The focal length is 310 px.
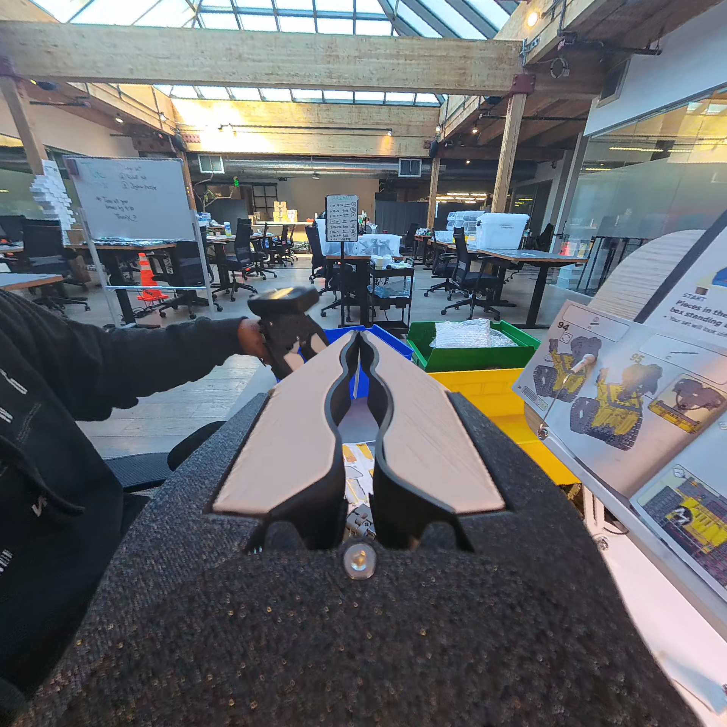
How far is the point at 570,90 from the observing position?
15.008 ft

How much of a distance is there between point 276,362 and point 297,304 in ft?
0.331

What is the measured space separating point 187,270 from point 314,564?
408.6 cm

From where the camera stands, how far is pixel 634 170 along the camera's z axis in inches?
165.63

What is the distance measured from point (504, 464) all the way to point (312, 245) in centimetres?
441.7

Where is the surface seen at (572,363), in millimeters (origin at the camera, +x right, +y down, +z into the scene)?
(229, 0, 334)

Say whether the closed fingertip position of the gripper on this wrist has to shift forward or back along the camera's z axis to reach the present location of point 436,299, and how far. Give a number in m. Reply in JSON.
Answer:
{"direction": "forward", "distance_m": 4.507}

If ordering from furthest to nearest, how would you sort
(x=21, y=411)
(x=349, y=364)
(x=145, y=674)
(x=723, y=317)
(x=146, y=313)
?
1. (x=146, y=313)
2. (x=21, y=411)
3. (x=723, y=317)
4. (x=349, y=364)
5. (x=145, y=674)

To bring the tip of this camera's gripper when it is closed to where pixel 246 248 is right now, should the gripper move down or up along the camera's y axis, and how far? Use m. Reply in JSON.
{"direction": "up", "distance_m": 1.654}

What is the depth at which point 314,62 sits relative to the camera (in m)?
4.171

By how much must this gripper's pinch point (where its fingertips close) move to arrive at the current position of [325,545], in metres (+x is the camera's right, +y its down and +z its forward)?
(-0.040, 0.206, 0.168)

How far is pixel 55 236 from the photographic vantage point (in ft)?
11.012

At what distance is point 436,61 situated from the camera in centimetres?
432.4

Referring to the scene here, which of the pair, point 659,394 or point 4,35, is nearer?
point 659,394

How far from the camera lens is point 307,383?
0.326ft

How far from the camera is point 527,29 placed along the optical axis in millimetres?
4255

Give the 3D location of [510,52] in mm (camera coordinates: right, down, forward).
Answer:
(2106, -4448, 4356)

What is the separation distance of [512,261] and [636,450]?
127.98 inches

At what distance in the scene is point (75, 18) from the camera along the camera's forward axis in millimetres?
4347

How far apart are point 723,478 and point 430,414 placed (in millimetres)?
238

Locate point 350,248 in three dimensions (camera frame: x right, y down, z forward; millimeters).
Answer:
(-128, -1126, 2989)

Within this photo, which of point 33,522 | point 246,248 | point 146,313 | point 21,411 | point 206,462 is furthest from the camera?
point 246,248

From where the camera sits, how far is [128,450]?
1553 mm

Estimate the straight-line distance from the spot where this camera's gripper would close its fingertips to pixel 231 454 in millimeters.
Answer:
92

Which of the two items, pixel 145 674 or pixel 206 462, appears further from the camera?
pixel 206 462

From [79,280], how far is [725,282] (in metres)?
6.353

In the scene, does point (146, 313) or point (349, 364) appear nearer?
point (349, 364)
